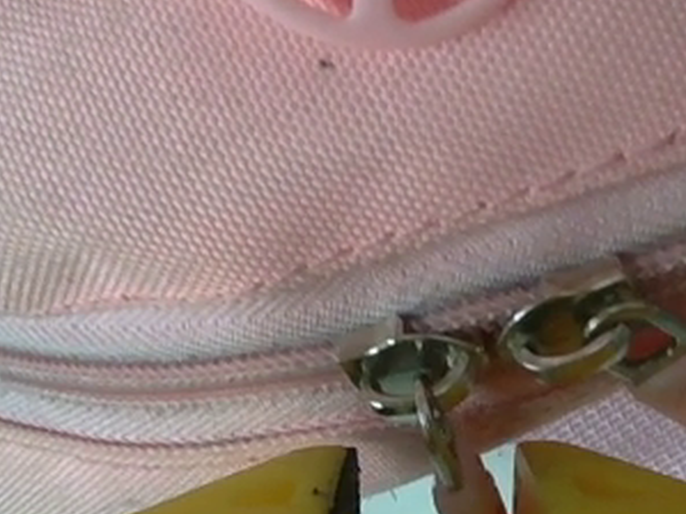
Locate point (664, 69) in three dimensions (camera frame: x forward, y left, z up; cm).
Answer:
(7.6, -2.8, 1.6)

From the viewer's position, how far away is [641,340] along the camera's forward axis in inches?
3.52

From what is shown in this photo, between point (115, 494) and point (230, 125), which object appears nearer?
point (230, 125)

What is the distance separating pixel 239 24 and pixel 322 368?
0.116ft

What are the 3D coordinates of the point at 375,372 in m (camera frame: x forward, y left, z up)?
(0.088, -0.003, -0.011)

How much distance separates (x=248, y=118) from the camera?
0.270 feet

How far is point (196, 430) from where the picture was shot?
0.102 metres

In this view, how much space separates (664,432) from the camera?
197mm

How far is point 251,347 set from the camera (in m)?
0.091

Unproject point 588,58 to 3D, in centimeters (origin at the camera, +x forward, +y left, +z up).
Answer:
(7.7, -2.2, 1.8)

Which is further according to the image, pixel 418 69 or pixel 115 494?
pixel 115 494

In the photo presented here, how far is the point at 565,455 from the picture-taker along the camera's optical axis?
8.7cm

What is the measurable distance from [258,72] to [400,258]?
2.2 centimetres

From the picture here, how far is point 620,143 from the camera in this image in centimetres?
7.9

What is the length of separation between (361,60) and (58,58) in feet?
0.093

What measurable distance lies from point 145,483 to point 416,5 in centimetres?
6.4

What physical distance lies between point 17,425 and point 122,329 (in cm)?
3.1

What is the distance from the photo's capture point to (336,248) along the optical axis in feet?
0.276

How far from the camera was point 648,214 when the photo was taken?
3.27 inches
